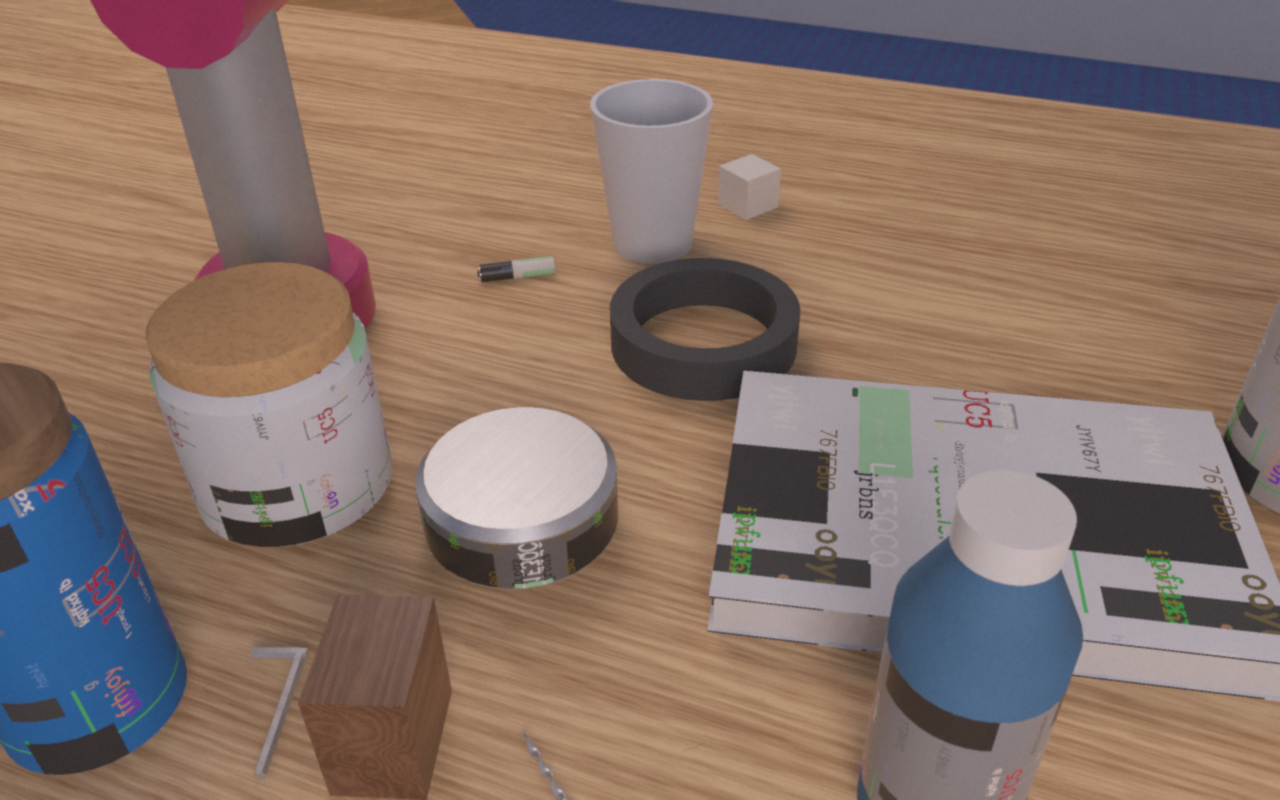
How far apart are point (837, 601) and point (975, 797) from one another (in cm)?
10.4

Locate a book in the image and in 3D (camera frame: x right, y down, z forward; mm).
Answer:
[895, 483], at (110, 36, 462)

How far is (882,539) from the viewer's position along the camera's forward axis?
1.429 ft

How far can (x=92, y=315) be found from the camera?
61.4 centimetres

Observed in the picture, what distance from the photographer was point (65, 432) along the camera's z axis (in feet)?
1.070

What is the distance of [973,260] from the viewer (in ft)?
2.122

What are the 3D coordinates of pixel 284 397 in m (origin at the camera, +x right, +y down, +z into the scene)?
(-0.138, -0.001, 0.419)

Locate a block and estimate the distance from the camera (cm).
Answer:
(378, 696), 34.1 cm

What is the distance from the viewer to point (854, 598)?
0.411m

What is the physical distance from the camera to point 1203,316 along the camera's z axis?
1.956 feet

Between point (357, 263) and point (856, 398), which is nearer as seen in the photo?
point (856, 398)

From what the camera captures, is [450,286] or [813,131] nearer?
[450,286]

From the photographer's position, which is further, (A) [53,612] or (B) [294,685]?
(B) [294,685]

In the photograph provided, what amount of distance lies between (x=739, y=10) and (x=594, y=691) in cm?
293.1

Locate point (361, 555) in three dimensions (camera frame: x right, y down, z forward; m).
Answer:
(-0.119, 0.067, 0.462)

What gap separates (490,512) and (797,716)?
5.60 inches

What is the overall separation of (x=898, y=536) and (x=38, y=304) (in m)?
0.502

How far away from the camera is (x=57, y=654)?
341mm

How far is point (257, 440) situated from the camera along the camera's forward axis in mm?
423
